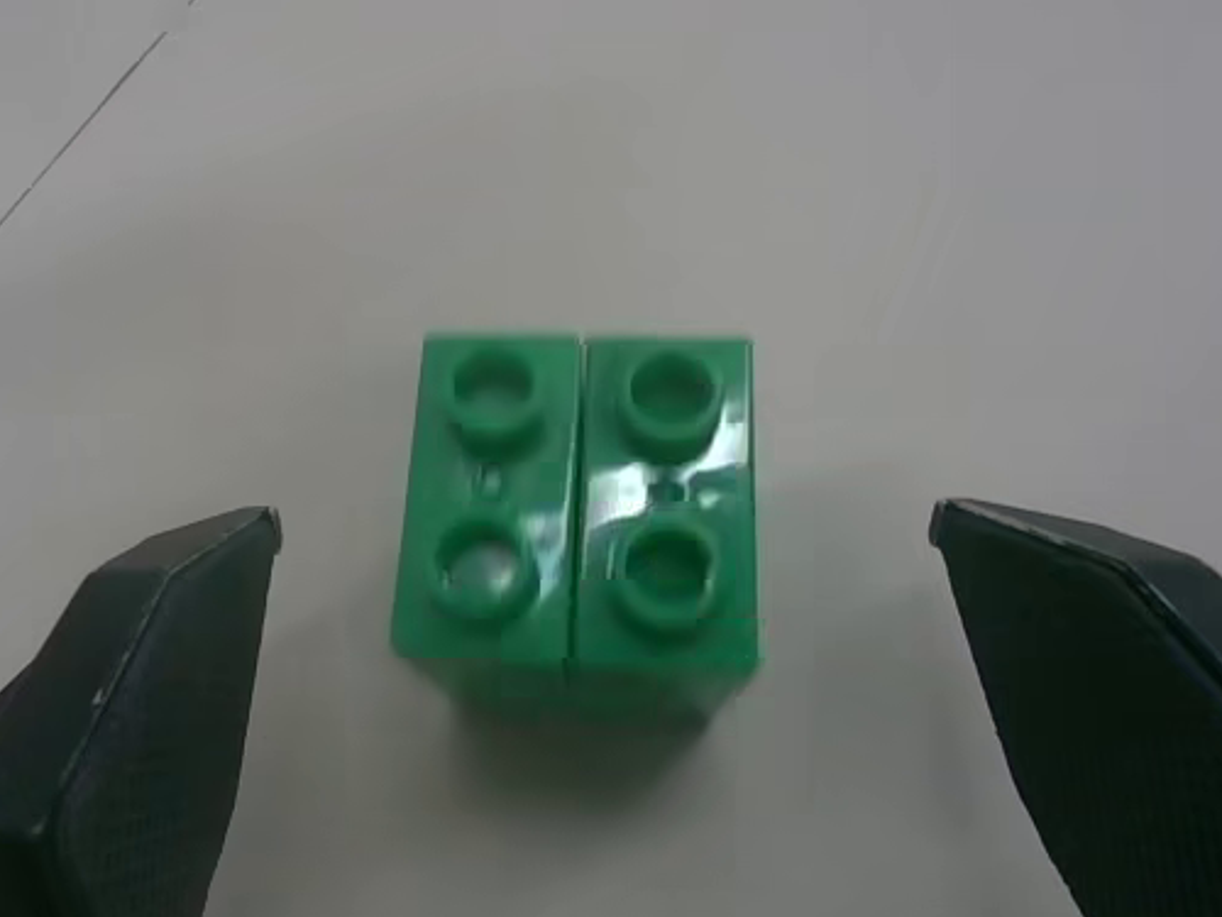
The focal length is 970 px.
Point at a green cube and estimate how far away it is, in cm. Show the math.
Pixel: (482, 615)
Edge pixels: (406, 518), (572, 524)
Size in the image = √((572 − 406)² + (524 − 518)²) = 166 px
Actual size ≈ 1.7 cm
Depth = focal length × actual size / size in the image = 970 × 1.7 / 166 = 9.9 cm
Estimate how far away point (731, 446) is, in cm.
9.7
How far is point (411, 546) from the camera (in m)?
0.098
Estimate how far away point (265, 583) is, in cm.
9.7
